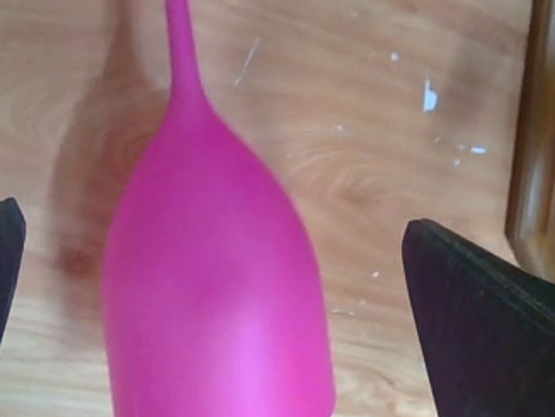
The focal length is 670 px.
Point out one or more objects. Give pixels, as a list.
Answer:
- pink wine glass (210, 312)

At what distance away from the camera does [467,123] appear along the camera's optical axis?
32.4 centimetres

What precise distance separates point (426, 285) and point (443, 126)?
0.194 m

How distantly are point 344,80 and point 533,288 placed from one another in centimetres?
19.2

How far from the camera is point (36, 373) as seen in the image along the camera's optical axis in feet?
0.862

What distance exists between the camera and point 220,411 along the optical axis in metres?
0.212

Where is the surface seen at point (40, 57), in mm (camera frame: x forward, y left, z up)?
(227, 85, 54)

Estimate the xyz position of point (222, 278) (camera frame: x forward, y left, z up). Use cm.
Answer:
(20.8, 1.7, -2.1)

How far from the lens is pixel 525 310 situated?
3.84 inches

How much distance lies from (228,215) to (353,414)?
0.583 ft

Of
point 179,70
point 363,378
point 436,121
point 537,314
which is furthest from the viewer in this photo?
point 363,378

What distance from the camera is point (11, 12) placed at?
0.218 m

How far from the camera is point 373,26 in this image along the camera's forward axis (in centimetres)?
28.6

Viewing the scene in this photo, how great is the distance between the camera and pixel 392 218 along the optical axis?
321 millimetres

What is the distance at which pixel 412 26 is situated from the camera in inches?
11.60

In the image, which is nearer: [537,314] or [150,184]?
[537,314]

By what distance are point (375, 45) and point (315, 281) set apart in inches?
4.52
